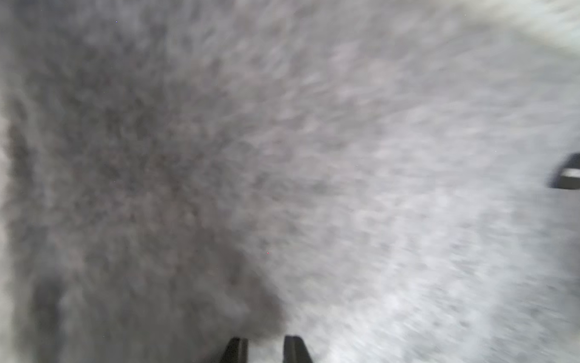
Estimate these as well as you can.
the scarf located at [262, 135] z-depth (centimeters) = 8.2
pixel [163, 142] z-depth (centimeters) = 7.2
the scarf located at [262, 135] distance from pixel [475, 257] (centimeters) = 11.2
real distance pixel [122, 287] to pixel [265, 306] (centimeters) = 4.3
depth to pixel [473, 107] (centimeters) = 11.3
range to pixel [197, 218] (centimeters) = 7.8
